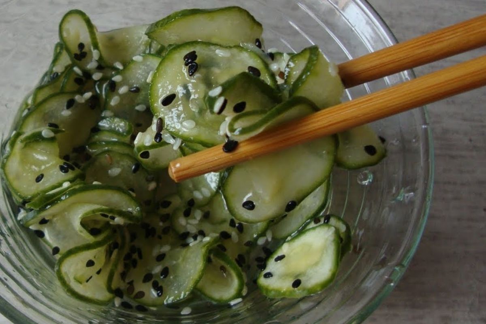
[request] Give the depth of the cucumber slice at x=196, y=86 relative to the camera.
[A] 24.3 cm
[B] 36.8 cm
[reply] A
[request] Where along the depth axis is the surface at x=175, y=24, counting from the camera?
[A] 14.5 cm
[B] 25.6 cm
[reply] B
[request] distance from camera to the surface at x=416, y=217?
[A] 74.9 cm
[B] 25.7 cm
[C] 36.7 cm
[D] 52.5 cm
[reply] B
[request] Farther one, the surface at x=77, y=152 or the surface at x=184, y=165?
[A] the surface at x=184, y=165
[B] the surface at x=77, y=152
[reply] B
[request] Length of the straight line joining the cucumber slice at x=196, y=86 and the surface at x=184, y=165?
[A] 2.6 cm
[B] 4.5 cm
[reply] A
[request] What distance separates the surface at x=416, y=217 from the surface at x=175, y=24?
[A] 10.4 cm
[B] 5.4 cm
[reply] A
